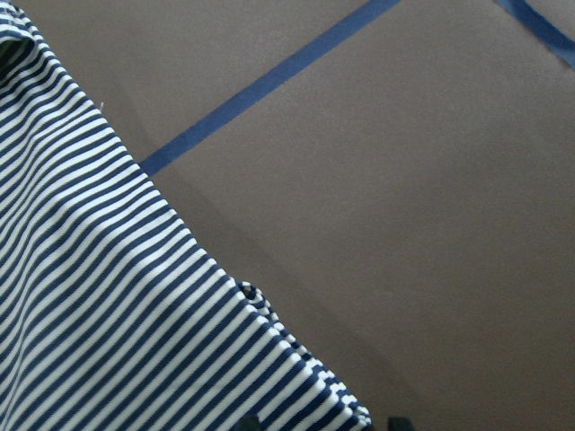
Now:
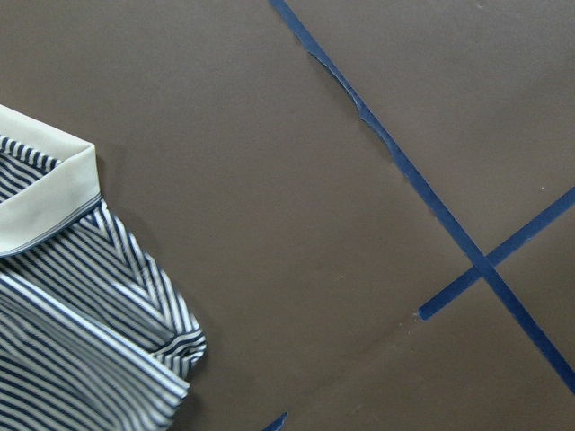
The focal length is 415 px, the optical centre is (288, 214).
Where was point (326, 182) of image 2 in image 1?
out of view
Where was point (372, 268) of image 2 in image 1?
out of view
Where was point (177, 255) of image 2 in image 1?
out of view
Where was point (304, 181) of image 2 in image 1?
out of view
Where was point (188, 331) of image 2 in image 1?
out of view
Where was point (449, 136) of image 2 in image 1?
out of view
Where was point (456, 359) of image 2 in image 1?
out of view
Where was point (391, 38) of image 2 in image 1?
out of view
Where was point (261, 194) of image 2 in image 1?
out of view
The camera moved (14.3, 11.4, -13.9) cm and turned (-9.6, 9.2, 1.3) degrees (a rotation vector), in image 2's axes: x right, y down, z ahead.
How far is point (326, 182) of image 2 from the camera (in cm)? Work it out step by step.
Match in image 1: out of view, so can't triangulate
Estimated depth ≈ 31.0 cm
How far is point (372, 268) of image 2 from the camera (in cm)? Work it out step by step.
Match in image 1: out of view, so can't triangulate
Estimated depth ≈ 30.4 cm
